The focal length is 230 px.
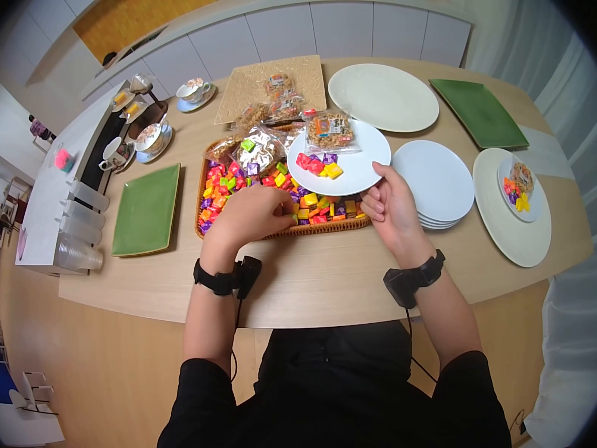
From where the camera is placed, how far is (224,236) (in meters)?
0.298

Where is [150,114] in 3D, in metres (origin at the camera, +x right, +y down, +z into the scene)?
(-0.560, -0.431, 0.674)

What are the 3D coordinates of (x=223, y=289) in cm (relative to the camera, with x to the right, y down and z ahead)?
(-11.0, 9.6, 31.5)

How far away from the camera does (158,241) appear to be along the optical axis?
457 millimetres

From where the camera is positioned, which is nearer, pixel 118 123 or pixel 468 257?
pixel 468 257

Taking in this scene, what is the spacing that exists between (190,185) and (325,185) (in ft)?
1.179

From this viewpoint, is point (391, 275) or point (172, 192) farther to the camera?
point (172, 192)

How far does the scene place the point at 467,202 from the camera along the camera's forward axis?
0.338 m

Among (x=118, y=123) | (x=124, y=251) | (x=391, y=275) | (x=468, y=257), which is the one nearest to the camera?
(x=391, y=275)

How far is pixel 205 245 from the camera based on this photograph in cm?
30.5

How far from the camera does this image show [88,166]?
50.5 cm

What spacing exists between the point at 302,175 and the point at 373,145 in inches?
5.24

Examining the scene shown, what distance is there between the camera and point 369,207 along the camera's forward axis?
0.336 m

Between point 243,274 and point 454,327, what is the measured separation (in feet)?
1.119

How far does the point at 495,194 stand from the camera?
1.282ft

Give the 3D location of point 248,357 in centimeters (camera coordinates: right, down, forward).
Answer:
(-25.2, 68.2, 101.4)

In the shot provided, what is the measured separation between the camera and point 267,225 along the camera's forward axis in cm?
33.4

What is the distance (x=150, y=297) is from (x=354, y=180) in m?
0.515

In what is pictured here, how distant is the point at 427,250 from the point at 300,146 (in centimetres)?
26.7

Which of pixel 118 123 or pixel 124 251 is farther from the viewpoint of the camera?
pixel 118 123

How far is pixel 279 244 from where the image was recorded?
17.40 inches

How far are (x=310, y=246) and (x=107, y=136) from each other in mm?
804

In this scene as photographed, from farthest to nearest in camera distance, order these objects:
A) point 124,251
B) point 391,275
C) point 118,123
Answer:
point 118,123, point 124,251, point 391,275
